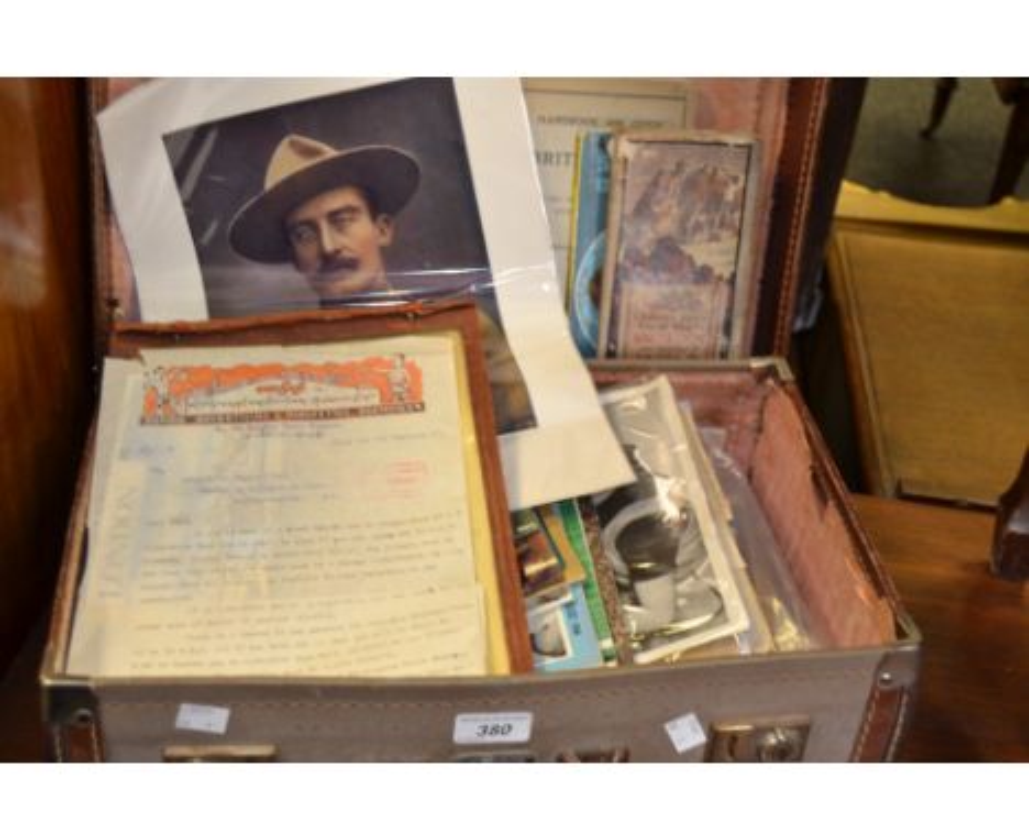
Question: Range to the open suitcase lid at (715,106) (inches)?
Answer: That's 42.0 in.

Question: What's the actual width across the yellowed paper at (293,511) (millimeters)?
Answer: Just about 212 mm.

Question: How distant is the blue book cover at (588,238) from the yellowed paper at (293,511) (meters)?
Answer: The distance is about 0.264 m.

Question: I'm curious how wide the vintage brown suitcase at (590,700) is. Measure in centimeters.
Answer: Roughly 44.8 cm.

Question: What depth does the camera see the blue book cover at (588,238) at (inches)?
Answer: Estimated at 42.9 in.

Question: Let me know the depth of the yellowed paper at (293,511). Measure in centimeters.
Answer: Its depth is about 96.1 cm.

